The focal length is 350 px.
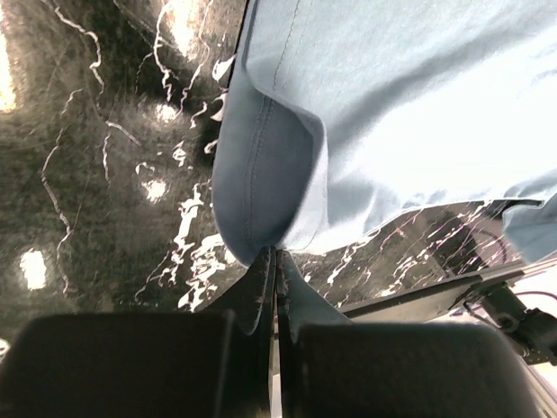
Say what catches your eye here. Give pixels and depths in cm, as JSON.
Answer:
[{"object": "grey-blue shirt", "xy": [396, 99], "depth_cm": 18.9}, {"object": "table", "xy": [101, 171], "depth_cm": 15.3}]

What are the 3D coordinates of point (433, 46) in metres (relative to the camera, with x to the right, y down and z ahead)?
(0.079, -0.083, 0.177)

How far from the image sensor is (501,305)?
642 millimetres

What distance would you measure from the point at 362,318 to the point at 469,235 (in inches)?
6.88

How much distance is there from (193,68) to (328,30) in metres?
0.059

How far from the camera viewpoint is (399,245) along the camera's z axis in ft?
1.158

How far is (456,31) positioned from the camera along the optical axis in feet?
0.580

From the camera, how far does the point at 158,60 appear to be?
0.424 ft

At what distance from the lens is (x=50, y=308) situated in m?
0.204

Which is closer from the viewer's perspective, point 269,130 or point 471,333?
point 471,333

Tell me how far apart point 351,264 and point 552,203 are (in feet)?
0.870

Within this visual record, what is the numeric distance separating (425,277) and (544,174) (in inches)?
7.30

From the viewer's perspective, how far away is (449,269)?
1.611ft

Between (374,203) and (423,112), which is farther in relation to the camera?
(374,203)

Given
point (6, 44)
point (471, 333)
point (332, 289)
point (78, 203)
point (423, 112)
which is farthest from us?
point (332, 289)

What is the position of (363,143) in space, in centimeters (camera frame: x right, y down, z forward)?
(5.0, -3.8, 20.3)

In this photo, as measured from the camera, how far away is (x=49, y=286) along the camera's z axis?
0.191 m

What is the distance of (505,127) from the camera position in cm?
26.4
